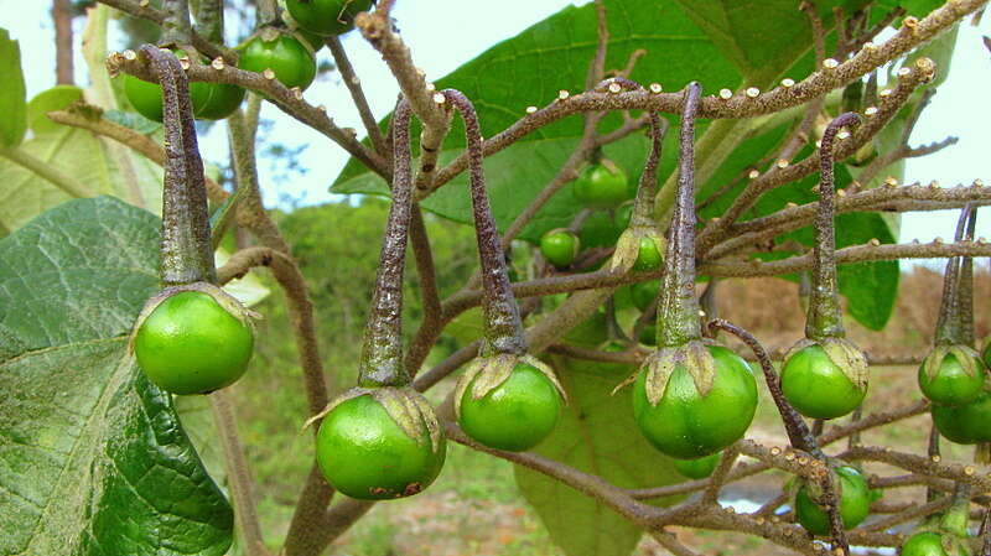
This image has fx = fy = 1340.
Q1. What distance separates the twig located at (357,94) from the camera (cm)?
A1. 15.7 cm

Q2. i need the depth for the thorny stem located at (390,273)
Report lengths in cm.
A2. 12.7 cm

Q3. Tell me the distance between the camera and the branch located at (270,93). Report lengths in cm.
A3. 13.6 cm

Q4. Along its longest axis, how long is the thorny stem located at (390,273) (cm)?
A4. 2.7 cm

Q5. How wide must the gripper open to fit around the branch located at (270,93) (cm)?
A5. 0.2 cm

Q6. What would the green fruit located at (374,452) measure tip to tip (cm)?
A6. 1.2 cm

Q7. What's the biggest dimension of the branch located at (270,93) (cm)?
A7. 3.1 cm

